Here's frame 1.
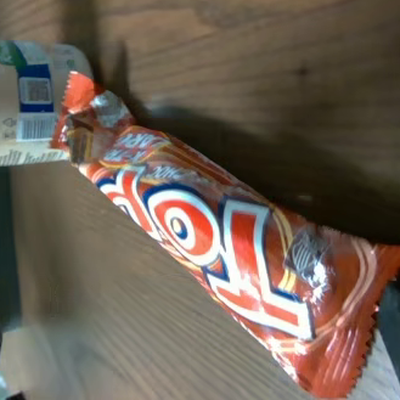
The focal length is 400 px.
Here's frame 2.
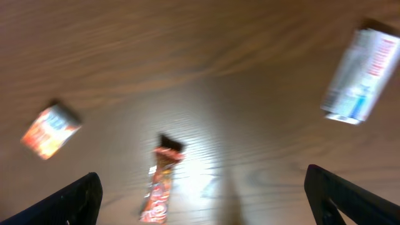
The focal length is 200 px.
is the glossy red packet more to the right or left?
left

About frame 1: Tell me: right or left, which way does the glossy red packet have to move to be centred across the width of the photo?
left

